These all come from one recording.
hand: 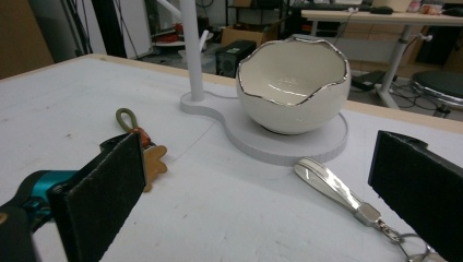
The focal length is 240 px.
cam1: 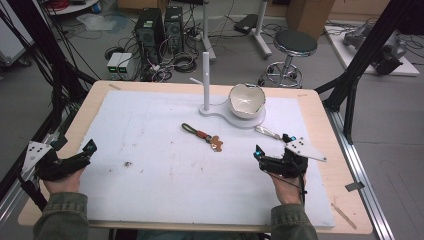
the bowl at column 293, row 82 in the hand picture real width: 124 millimeters.
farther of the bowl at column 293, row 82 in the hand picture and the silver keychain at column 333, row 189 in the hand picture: The bowl.
